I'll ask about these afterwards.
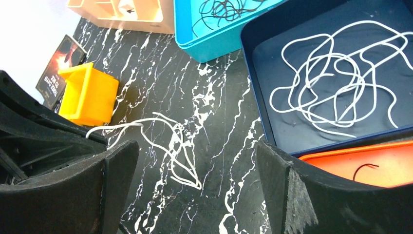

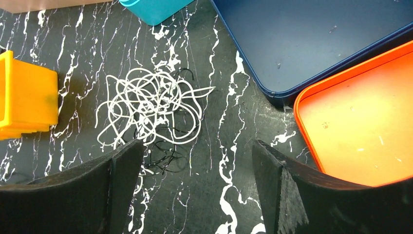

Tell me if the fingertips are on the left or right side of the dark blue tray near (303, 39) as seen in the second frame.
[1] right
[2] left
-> 2
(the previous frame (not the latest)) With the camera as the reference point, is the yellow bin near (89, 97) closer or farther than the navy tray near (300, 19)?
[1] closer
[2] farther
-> 2
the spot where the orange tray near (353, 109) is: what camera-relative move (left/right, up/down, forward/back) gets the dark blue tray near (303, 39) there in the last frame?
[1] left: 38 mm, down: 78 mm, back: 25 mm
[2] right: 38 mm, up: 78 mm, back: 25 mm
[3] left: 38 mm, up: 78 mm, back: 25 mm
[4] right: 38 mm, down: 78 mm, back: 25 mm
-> 4
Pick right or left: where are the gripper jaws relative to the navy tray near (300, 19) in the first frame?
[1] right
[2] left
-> 2
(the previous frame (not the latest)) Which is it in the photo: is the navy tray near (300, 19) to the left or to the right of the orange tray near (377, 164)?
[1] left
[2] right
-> 1
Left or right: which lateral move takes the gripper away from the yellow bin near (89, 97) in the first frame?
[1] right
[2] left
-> 1
